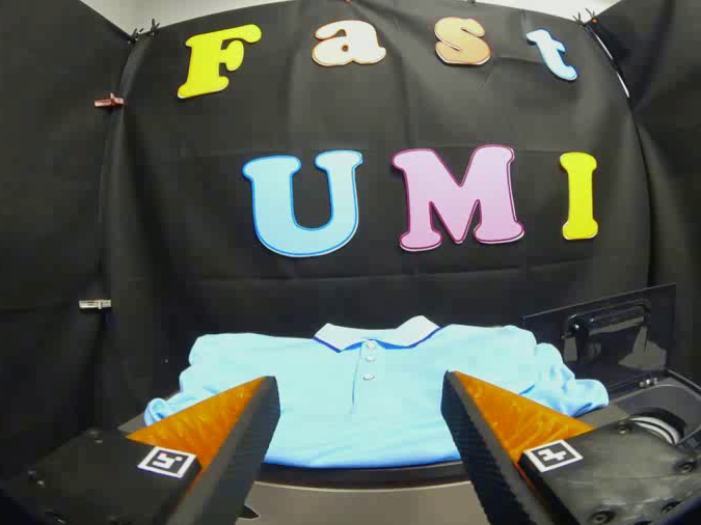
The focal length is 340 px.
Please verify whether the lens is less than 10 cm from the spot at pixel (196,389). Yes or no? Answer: no
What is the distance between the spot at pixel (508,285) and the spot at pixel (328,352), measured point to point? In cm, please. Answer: 67.7
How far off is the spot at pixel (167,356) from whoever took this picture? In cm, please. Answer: 91.6
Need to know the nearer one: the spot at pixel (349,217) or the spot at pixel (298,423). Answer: spot at pixel (298,423)
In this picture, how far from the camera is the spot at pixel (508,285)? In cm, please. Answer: 88.0
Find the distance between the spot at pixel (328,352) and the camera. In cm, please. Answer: 39.1
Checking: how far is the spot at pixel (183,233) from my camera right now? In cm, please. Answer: 88.6
